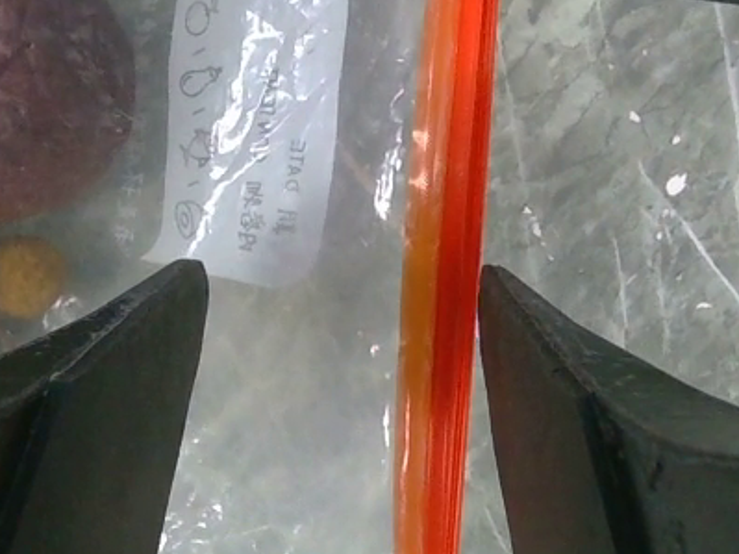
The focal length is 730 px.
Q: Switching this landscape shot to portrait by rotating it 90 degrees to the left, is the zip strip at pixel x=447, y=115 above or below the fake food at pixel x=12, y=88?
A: above
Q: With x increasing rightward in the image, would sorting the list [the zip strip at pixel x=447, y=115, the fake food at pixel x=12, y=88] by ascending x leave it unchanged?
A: no
